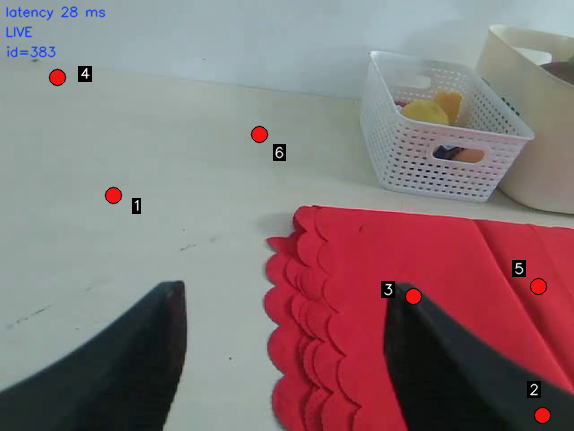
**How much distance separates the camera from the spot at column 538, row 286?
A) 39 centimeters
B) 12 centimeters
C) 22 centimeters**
A

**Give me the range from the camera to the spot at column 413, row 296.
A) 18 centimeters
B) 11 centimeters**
B

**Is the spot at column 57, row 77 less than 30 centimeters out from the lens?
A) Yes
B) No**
B

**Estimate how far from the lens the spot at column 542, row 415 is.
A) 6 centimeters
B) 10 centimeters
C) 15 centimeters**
A

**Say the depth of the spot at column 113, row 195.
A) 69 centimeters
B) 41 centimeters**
B

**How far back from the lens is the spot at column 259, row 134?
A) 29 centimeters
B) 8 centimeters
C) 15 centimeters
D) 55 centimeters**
D

